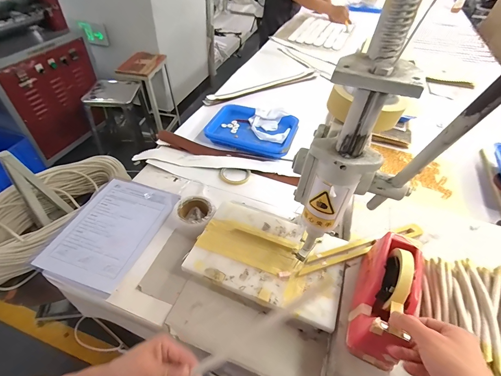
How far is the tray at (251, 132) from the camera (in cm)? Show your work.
Edges: (209, 121), (293, 139)
Real size ≈ 29.8 cm
Size in the image = √((293 - 209)² + (139 - 121)²) = 86 px
Focal length ≈ 270 px
Depth = focal length · real size / size in the image = 270 · 29.8 / 86 = 93.6 cm
